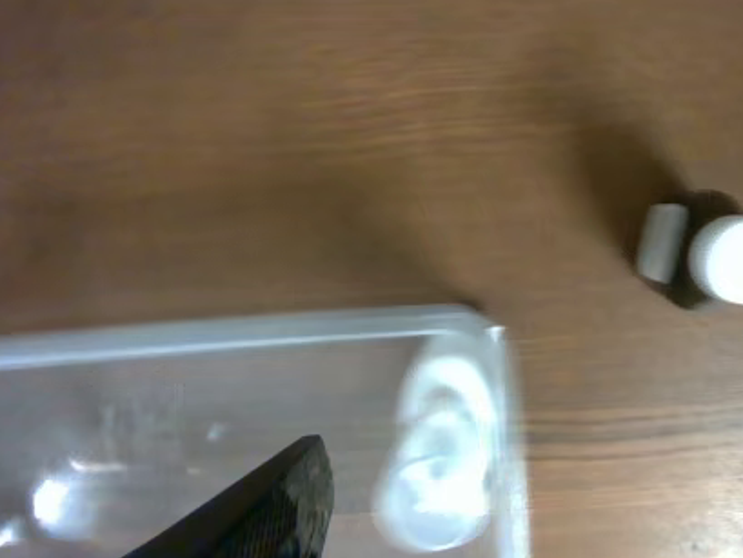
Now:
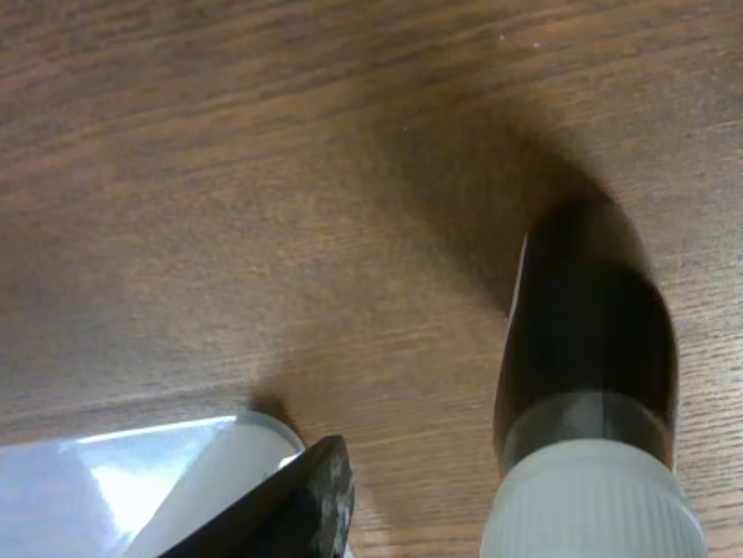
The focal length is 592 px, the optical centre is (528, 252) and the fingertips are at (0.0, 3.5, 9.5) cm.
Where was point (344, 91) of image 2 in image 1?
[565, 127]
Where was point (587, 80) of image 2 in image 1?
[690, 140]
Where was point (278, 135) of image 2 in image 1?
[524, 143]
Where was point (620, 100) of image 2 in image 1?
[705, 152]
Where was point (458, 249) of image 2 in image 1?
[609, 220]
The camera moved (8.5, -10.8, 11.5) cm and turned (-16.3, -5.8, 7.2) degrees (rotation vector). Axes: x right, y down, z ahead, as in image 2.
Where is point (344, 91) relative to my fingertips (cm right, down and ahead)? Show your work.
Same point in image 1: (565, 127)
Lens distortion: small
Without the rotation = (565, 127) rotated by (16.3, 5.8, -7.2) degrees = (604, -76)
Disparity in x = 604 - 344 = 260 px
Pixels from centre = 604 - 528 = 76 px
Depth = (focal length * move right - pixels from centre * move ahead) / disparity = (592 * 8.5 - 76 * 11.5) / 260 = (5032 - 874) / 260 = 4158 / 260 = 16.0 cm
Right of the camera = (x - centre x) * depth / focal length = (344 - 528) * 16.0 / 592 = -5.0 cm
Down from the camera = (y - centre y) * depth / focal length = (91 - 252) * 16.0 / 592 = -4.4 cm
From the fingertips = (right, down, depth) - fingertips = (-5.0, -4.4, 16.0) - (0.0, 3.5, 9.5) = (-5.0, -7.9, 6.5) cm
Would the fingertips close on that exact spot? no
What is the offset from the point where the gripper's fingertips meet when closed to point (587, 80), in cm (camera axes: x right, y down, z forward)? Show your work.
Same point in image 1: (690, 140)
Lens distortion: small
Without the rotation = (690, 140) rotated by (16.3, 5.8, -7.2) degrees = (749, -85)
Disparity in y = -85 - 80 = -165 px
Pixels from centre = -85 - 252 = -337 px
Depth = (focal length * move down - pixels from centre * move ahead) / disparity = (592 * (-10.8) - (-337) * 11.5) / (-165) = (-6393.6 - (-3875.5)) / (-165) = -2518.1 / (-165) = 15.3 cm
Right of the camera = (x - centre x) * depth / focal length = (587 - 528) * 15.3 / 592 = 1.5 cm
Down from the camera = (y - centre y) * depth / focal length = (80 - 252) * 15.3 / 592 = -4.4 cm
From the fingertips = (right, down, depth) - fingertips = (1.5, -4.4, 15.3) - (0.0, 3.5, 9.5) = (1.5, -7.9, 5.8) cm
Would the fingertips close on that exact spot? no
